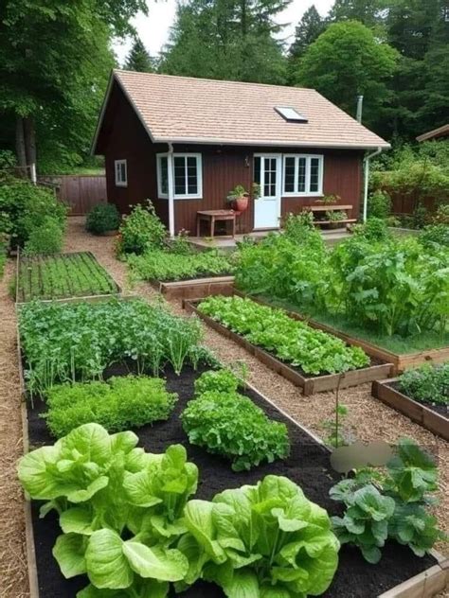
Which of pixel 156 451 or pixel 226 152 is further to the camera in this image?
pixel 226 152

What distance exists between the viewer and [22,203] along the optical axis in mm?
11180

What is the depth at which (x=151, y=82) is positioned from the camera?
14062 millimetres

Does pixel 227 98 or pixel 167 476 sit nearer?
pixel 167 476

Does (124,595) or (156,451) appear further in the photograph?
(156,451)

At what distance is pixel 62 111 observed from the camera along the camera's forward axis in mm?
17844

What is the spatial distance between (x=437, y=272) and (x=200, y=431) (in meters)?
3.11

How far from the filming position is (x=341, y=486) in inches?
93.8

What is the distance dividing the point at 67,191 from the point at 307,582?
64.8 feet

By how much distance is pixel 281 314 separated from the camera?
575cm

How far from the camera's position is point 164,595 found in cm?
184

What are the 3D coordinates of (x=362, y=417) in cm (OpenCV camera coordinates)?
(108, 93, 383)

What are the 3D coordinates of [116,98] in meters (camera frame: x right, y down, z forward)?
(-3.29, -6.08, 14.86)

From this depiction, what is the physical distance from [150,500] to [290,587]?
66 centimetres

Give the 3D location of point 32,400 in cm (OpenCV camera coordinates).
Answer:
(-146, 77, 372)

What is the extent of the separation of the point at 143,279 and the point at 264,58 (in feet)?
86.4

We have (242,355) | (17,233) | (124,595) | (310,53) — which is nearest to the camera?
(124,595)

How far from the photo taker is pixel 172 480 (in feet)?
7.09

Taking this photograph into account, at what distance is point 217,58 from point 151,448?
103 feet

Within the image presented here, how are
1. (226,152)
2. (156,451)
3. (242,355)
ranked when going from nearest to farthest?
(156,451) < (242,355) < (226,152)

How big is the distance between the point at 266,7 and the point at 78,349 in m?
33.6

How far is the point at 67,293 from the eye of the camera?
6.86m

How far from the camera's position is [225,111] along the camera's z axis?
13.7 metres
